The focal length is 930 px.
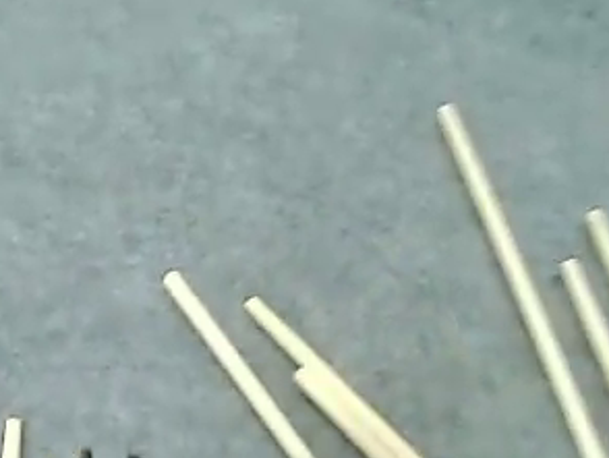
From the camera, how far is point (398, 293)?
0.325 m

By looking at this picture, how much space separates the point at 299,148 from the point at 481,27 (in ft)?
0.373

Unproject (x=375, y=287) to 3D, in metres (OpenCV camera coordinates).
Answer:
(0.024, 0.020, 0.324)

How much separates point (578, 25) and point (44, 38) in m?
0.230

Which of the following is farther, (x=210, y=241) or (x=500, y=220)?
(x=500, y=220)

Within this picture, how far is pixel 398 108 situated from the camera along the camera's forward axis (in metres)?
0.377

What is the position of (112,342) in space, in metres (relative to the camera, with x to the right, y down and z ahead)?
(-0.059, 0.035, 0.283)

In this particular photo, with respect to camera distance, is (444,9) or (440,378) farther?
(444,9)

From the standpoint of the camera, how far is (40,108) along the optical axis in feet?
1.079

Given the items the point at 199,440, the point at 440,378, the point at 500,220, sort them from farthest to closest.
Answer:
the point at 500,220 > the point at 440,378 > the point at 199,440

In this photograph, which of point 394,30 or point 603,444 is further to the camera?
point 394,30

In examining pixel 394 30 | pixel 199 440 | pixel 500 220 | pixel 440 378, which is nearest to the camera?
pixel 199 440

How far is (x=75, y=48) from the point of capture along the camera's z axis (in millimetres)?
350

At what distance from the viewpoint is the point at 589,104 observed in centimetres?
40.7

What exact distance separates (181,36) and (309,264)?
0.111 metres

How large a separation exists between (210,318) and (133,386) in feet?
0.114

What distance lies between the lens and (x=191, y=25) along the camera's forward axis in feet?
1.227

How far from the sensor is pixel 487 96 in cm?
39.4

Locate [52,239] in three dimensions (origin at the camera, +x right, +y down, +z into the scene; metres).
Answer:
(-0.082, 0.003, 0.298)

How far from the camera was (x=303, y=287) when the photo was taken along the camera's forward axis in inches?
12.42

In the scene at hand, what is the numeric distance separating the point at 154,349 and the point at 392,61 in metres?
0.169

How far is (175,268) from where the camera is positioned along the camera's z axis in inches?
12.03

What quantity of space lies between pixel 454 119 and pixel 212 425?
16.6cm
